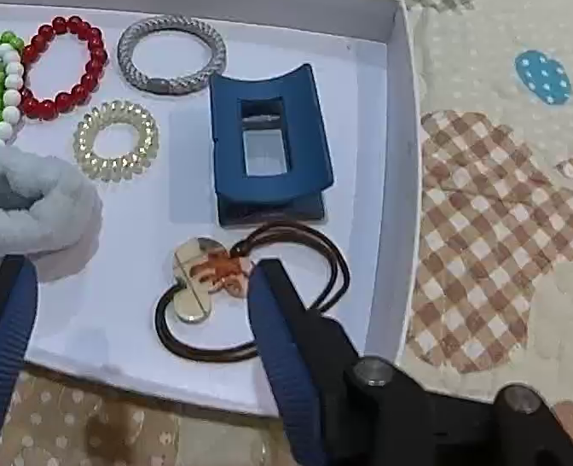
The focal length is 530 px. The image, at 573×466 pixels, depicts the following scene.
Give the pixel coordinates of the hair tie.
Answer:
[209,267]

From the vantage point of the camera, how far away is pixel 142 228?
223 mm

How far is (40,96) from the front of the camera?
24.8 centimetres

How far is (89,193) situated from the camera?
0.680 feet

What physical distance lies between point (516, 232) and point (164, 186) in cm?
17.1

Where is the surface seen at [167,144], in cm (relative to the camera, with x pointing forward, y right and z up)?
(24.1, -5.6, 4.2)

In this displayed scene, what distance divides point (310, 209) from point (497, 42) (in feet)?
0.569

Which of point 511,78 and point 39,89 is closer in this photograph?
point 39,89

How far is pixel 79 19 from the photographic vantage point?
0.266 meters

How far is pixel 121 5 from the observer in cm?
27.7

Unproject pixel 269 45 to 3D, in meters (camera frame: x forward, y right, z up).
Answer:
(0.274, -0.007, 0.101)

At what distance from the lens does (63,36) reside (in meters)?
0.268

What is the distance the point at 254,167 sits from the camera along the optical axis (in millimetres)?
240

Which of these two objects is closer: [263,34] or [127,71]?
[127,71]

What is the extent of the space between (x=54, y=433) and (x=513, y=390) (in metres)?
0.171

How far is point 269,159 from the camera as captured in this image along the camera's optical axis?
242 millimetres

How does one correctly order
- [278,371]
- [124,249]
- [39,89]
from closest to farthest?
1. [278,371]
2. [124,249]
3. [39,89]

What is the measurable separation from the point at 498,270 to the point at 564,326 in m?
0.045
